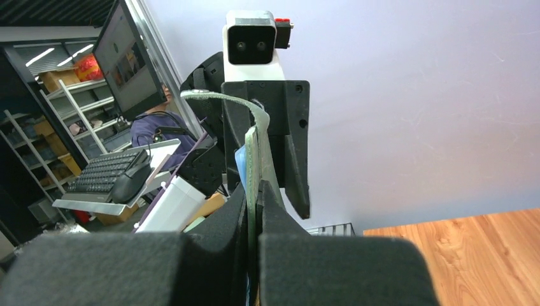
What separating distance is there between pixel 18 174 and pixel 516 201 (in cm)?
483.3

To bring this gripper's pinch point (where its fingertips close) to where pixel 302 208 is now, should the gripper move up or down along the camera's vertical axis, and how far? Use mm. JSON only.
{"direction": "down", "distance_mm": 20}

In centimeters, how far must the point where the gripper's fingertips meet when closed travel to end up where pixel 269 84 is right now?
12.2

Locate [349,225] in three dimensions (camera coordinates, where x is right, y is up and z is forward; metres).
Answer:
(0.221, -0.200, 0.739)

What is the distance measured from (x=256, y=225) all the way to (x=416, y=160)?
0.640 metres

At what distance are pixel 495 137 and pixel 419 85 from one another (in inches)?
7.55

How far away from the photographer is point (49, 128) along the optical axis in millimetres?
3730

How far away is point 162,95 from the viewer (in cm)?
54.2

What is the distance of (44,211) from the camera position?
3.599 metres

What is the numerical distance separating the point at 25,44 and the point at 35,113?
900mm

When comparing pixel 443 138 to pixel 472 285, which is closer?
pixel 472 285

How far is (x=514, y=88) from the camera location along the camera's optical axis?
1.713 ft

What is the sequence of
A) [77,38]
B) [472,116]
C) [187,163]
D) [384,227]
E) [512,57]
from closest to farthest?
[187,163]
[512,57]
[472,116]
[384,227]
[77,38]

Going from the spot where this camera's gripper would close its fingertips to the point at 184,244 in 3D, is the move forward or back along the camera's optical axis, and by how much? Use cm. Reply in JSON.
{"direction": "back", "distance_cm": 11.2}

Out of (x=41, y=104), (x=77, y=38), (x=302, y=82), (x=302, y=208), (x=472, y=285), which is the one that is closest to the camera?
(x=302, y=208)

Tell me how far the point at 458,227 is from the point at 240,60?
24.20 inches

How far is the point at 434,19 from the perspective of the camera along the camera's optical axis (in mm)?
512

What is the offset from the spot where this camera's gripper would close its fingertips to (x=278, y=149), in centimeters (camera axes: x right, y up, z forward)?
(1.6, 2.1, 10.0)

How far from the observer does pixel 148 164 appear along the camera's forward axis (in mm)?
572

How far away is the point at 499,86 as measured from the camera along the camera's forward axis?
20.73 inches

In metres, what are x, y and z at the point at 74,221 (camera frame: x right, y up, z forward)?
(-2.454, -0.889, 3.444)

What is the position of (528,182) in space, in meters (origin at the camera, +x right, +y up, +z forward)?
(0.555, -0.066, 0.578)

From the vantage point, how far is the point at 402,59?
21.73 inches

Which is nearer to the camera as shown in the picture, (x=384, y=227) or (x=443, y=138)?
(x=443, y=138)

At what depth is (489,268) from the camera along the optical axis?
0.489 metres

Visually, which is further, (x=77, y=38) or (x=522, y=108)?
(x=77, y=38)

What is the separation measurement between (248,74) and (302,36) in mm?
388
